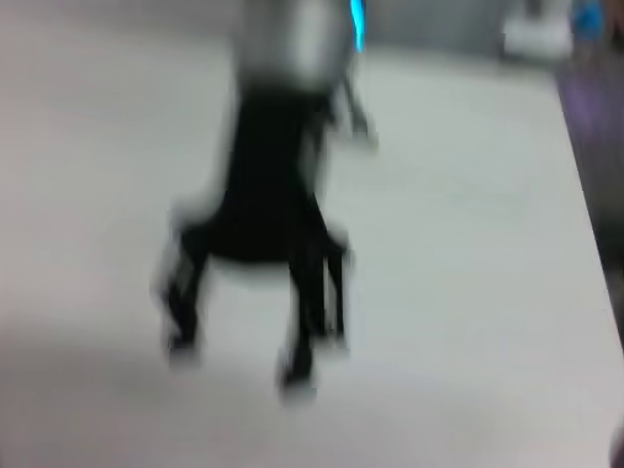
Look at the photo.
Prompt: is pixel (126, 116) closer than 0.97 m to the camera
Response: yes

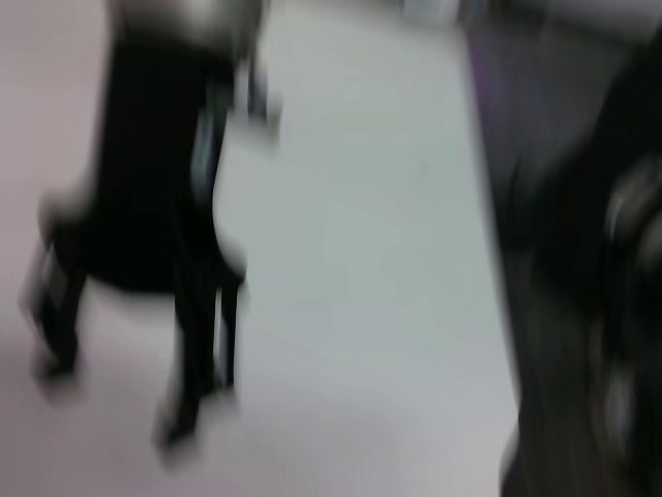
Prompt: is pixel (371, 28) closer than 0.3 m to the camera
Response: no

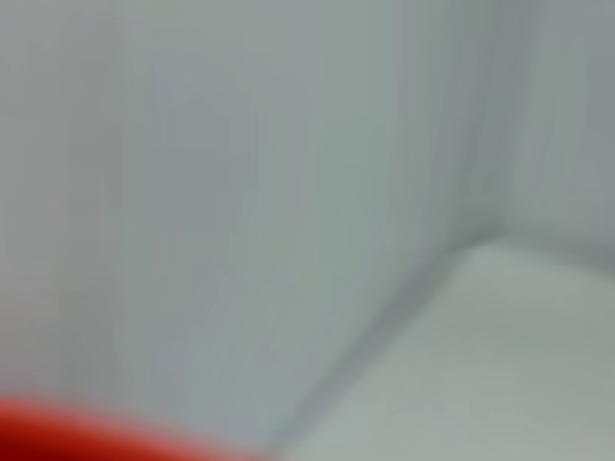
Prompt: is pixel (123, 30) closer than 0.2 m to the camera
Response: no

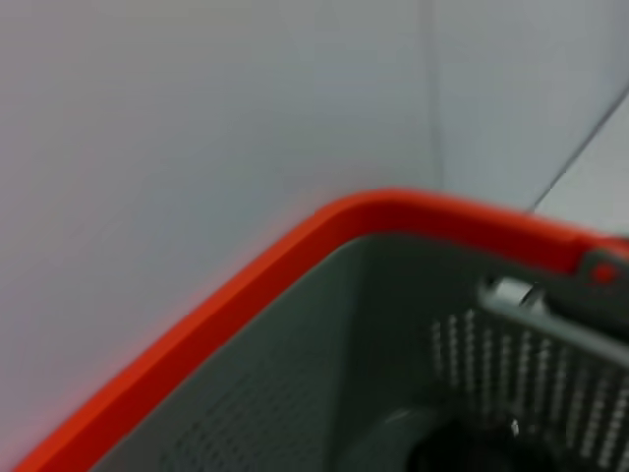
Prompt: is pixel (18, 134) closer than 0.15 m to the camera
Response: no

